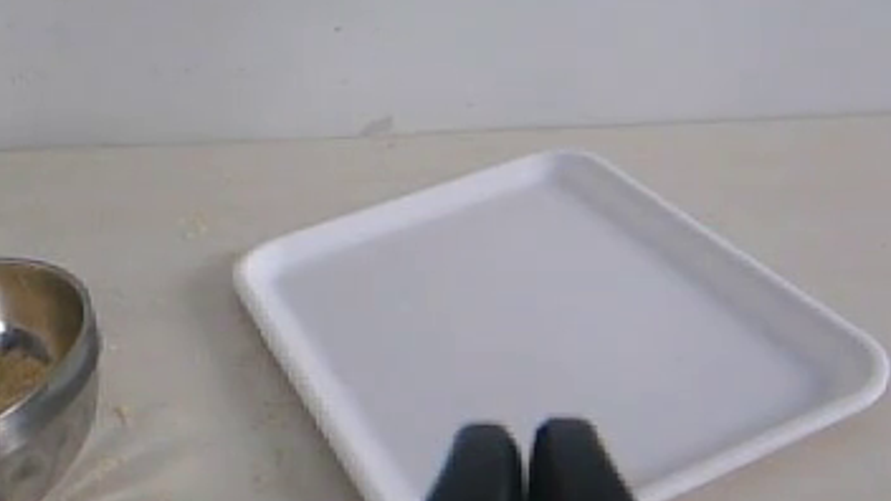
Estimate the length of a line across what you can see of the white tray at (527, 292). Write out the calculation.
True span ≈ 19.7 cm
Opposite edges: (318, 419), (770, 271)
Span in pixels = √((770 - 318)² + (419 - 271)²) = 476 px
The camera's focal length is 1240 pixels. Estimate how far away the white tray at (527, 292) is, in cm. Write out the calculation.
Distance from the camera = focal length · true span / span in pixels = 1240 · 19.7 / 476 = 51.3 cm
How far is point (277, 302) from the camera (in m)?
0.561
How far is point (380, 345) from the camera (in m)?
0.526
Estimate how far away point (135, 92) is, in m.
0.741
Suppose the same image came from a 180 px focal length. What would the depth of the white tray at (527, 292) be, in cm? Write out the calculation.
Distance from the camera = focal length · true span / span in pixels = 180 · 19.7 / 476 = 7.4 cm
